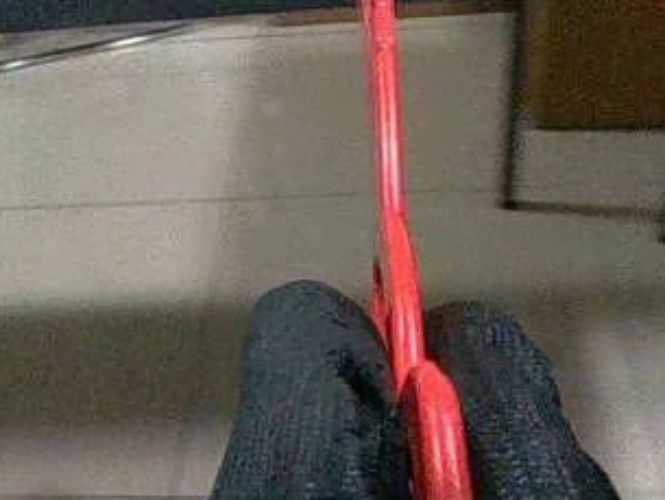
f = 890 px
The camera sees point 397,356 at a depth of 0.083 meters.
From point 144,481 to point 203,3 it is 0.719 meters.
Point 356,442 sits 0.065 meters from the camera.
